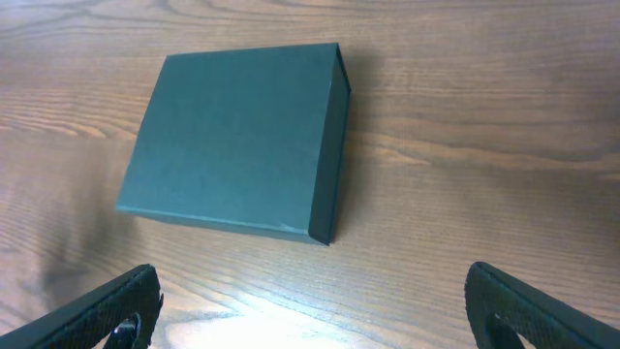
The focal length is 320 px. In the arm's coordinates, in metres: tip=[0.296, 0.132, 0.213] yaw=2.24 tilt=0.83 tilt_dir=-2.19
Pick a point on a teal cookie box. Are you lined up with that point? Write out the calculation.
Teal cookie box: at (233, 170)
Spot straight below the gripper: (376, 289)
Gap right in the image ≈ -0.109 m
Gap up in the image ≈ 0.099 m
Image right, in the arm's axes = (cos(yaw), sin(yaw)) = (cos(2.24), sin(2.24)) = (-0.620, 0.784)
Image up, in the arm's axes = (-sin(yaw), cos(yaw)) = (-0.784, -0.620)
Move = gap right × image right + gap up × image up = -0.109 × (-0.620, 0.784) + 0.099 × (-0.784, -0.620) = (-0.010, -0.147) m
New position = tip + move = (0.296, 0.132) + (-0.010, -0.147) = (0.286, -0.015) m
Distance to move = √((-0.010)² + (-0.147)²) = 0.147 m
Lined up (within 0.02 m)? 0.147 ≥ 0.02, so no
